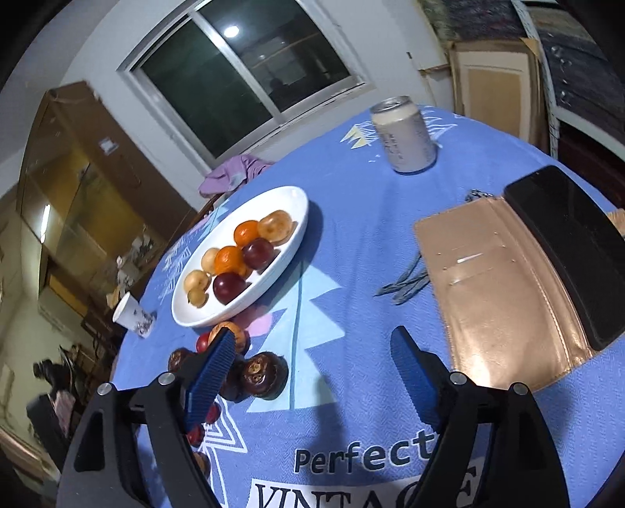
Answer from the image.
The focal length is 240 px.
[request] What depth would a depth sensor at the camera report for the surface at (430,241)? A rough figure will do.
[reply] 185mm
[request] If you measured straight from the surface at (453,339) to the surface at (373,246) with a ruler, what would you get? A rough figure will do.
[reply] 121mm
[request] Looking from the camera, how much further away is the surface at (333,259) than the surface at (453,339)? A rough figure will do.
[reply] 119mm
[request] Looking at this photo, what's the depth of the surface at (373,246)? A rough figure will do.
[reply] 225mm
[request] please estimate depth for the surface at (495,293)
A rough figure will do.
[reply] 127mm
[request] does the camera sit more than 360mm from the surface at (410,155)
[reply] no
